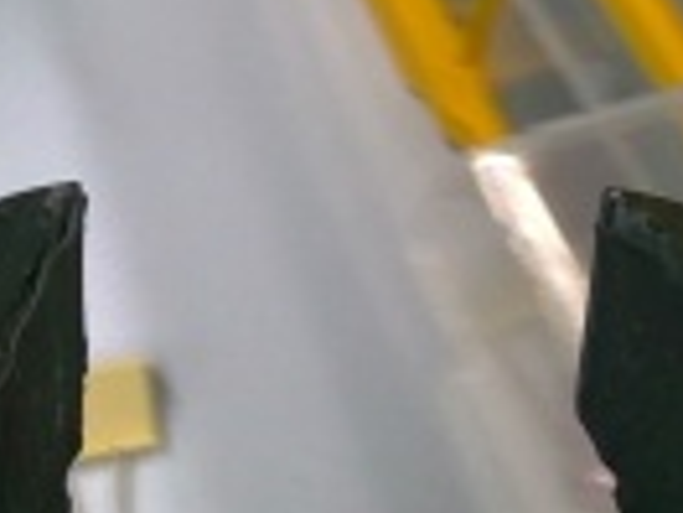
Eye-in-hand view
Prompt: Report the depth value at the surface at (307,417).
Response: 33.3 cm

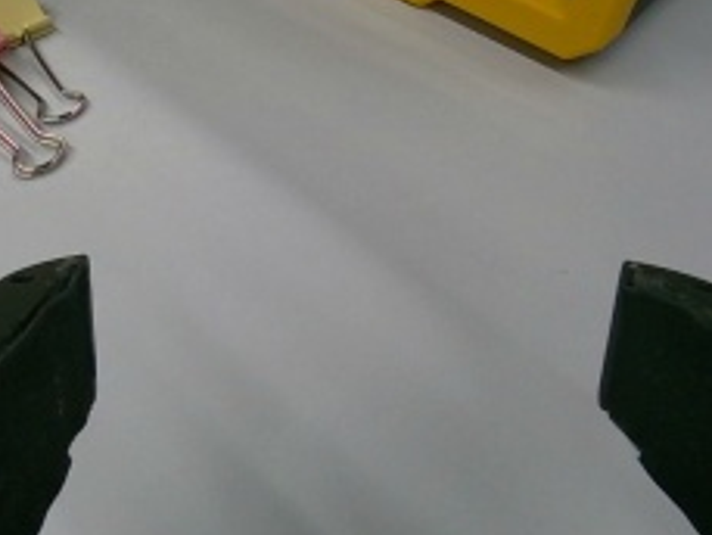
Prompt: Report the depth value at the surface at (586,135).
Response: 24.6 cm

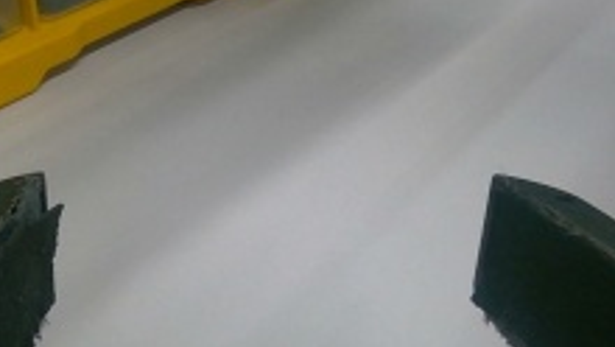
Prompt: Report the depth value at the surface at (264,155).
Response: 27.5 cm

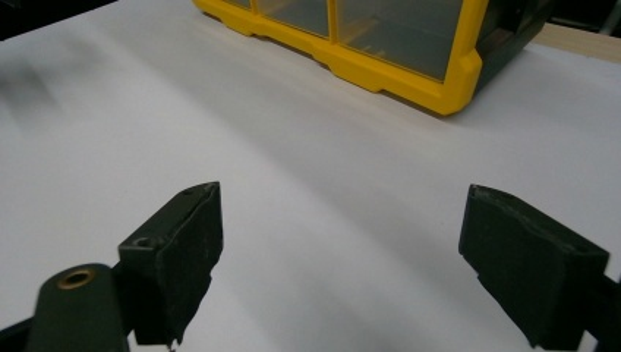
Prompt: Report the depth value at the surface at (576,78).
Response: 26.6 cm

